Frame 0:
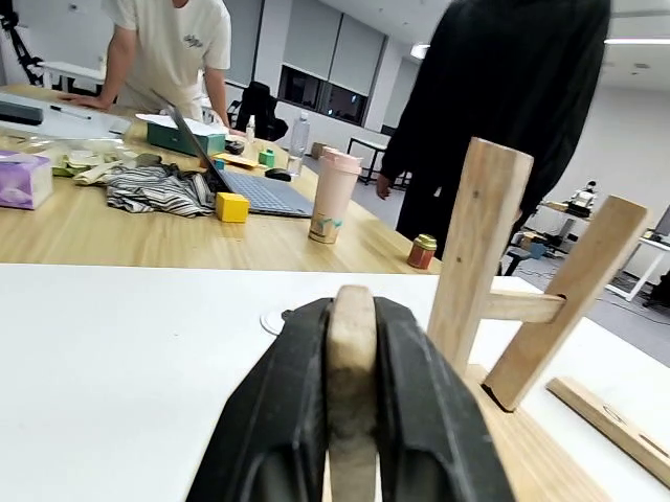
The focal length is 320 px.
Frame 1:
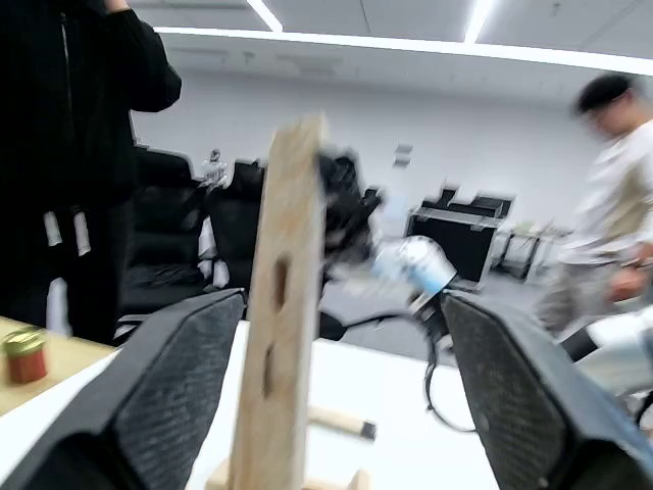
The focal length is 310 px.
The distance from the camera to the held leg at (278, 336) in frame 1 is 174 mm.
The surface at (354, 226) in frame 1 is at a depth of 254 mm.
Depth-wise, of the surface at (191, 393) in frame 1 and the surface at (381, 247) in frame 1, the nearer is the surface at (191, 393) in frame 1.
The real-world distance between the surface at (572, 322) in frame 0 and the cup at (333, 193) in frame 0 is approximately 455 mm.
